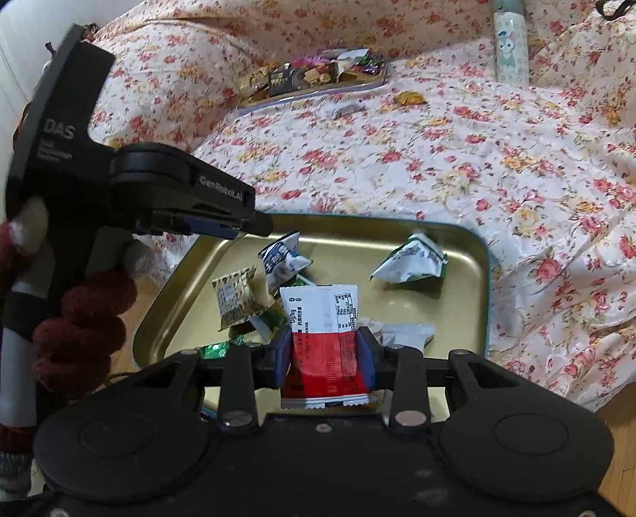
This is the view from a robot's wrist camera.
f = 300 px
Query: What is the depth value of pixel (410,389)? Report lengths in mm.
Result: 68 millimetres
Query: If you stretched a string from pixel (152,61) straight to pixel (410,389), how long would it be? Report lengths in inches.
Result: 27.9 inches
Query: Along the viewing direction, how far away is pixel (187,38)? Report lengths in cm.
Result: 48.4 centimetres
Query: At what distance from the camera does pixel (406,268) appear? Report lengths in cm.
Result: 24.4 centimetres
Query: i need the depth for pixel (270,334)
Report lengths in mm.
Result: 247 millimetres
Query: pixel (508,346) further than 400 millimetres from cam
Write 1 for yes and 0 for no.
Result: 0
